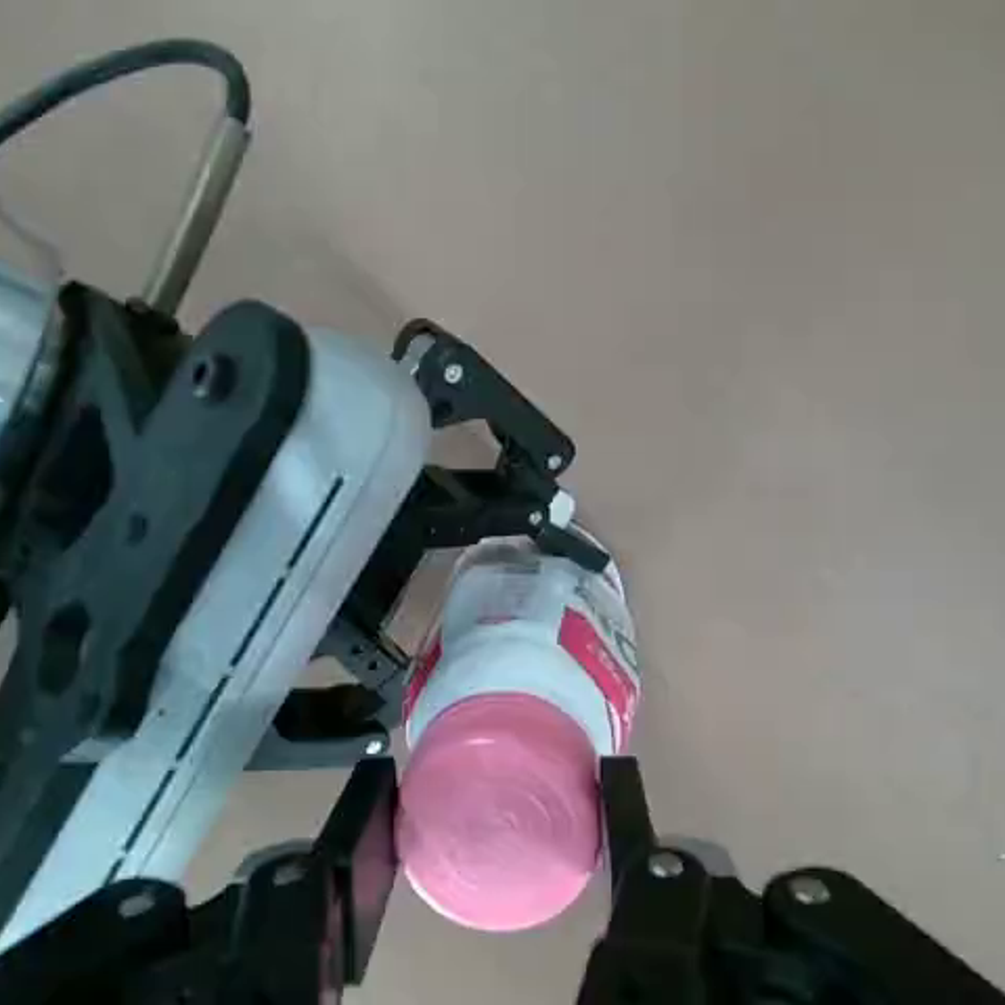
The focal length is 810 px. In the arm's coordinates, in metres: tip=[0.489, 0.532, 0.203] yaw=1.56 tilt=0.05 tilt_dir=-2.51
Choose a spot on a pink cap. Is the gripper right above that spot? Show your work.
Pink cap: at (495, 807)
Going straight down, the gripper lands at: (502, 790)
Offset right in the picture ≈ 0.000 m
Offset up in the picture ≈ 0.002 m
Picture right, in the arm's axes = (cos(yaw), sin(yaw)) = (cos(1.56), sin(1.56)) = (0.011, 1.000)
Picture up, in the arm's axes = (-sin(yaw), cos(yaw)) = (-1.000, 0.011)
Move = offset right × picture right + offset up × picture up = 0.000 × (0.011, 1.000) + 0.002 × (-1.000, 0.011) = (-0.002, 0.000) m
Goal = tip + move = (0.489, 0.532) + (-0.002, 0.000) = (0.487, 0.532) m
Distance to move = √((-0.002)² + 0.000²) = 0.002 m
Lined up (within 0.02 m)? 0.002 < 0.02, so yes
